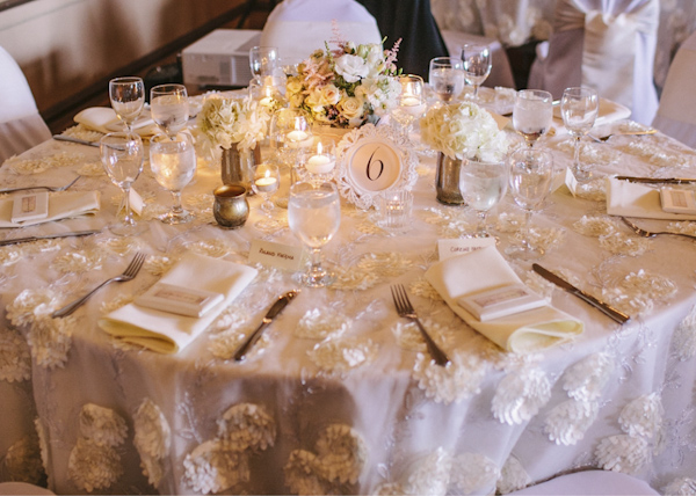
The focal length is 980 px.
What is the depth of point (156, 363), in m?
1.349
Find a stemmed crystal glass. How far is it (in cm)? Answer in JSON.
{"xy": [529, 192], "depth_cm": 158.3}
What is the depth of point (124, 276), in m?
1.522
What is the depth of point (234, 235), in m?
1.673
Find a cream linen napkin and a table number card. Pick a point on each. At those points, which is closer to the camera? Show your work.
Cream linen napkin: pixel (180, 325), depth ≈ 138.8 cm
Table number card: pixel (374, 163), depth ≈ 174.4 cm
Comparison: 138.8 < 174.4
Closer: cream linen napkin
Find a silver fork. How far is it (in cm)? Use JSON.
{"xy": [118, 278], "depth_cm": 151.4}
